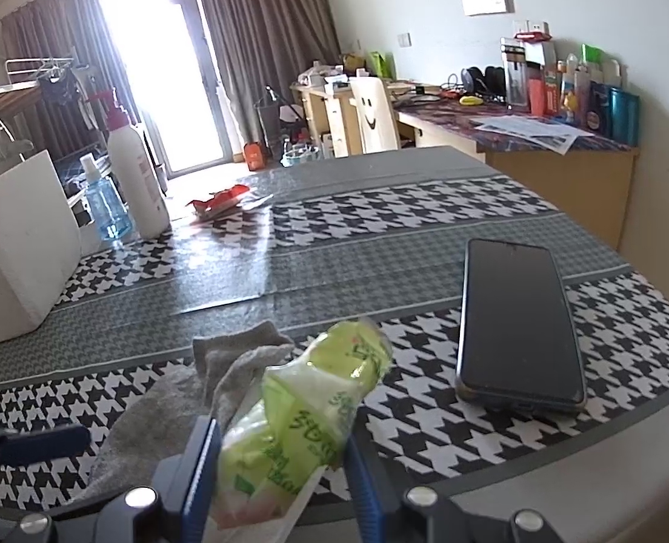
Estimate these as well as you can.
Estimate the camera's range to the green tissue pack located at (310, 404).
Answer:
~105 mm.
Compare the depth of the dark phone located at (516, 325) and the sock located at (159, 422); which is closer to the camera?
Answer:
The sock.
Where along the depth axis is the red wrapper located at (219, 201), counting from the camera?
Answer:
~432 mm.
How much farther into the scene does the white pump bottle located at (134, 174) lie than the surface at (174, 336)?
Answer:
~130 mm.
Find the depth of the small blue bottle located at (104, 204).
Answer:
~436 mm.
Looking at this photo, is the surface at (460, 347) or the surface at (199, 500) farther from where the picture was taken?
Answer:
The surface at (460, 347).
